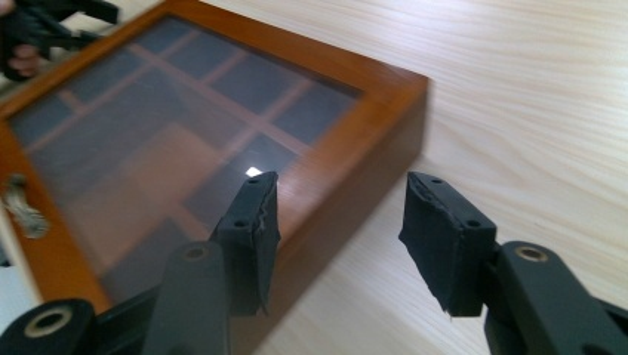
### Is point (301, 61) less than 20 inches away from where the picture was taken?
yes

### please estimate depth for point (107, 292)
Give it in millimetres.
approximately 144 millimetres

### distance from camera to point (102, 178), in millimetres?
approximately 190 millimetres

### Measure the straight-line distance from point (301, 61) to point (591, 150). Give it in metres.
approximately 0.182 metres

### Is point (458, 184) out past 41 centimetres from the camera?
no

